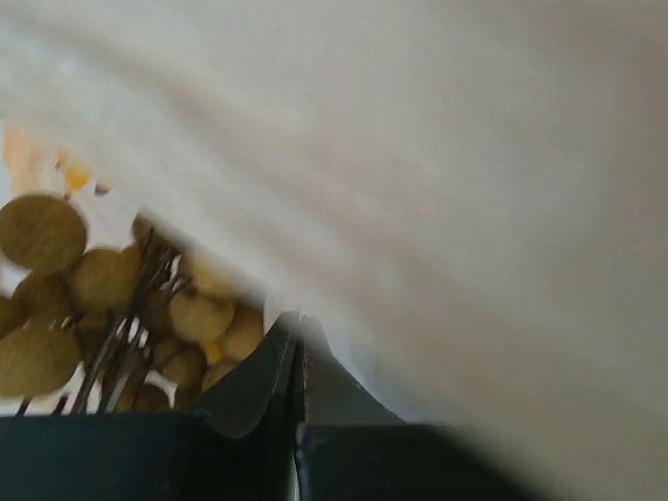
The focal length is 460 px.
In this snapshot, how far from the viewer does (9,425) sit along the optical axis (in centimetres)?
3.3

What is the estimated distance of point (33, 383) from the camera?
0.476ft

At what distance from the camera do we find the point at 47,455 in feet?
0.103

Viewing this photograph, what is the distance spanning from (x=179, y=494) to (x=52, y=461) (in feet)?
0.057

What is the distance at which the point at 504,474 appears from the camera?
3.2 centimetres

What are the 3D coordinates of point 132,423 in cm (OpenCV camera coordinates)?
(-1.6, 1.3, 3.5)

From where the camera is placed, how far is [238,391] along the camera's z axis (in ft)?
0.279

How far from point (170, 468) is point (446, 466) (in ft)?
0.083

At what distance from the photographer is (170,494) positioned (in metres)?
0.043

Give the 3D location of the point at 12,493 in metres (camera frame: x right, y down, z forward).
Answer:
(-0.021, 0.016, 0.030)

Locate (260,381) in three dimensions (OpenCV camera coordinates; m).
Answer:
(-0.015, 0.026, 0.091)

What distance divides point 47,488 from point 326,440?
21mm

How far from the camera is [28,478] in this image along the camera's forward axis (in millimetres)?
30

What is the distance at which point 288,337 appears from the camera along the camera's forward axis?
123 mm

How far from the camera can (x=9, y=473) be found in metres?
0.031
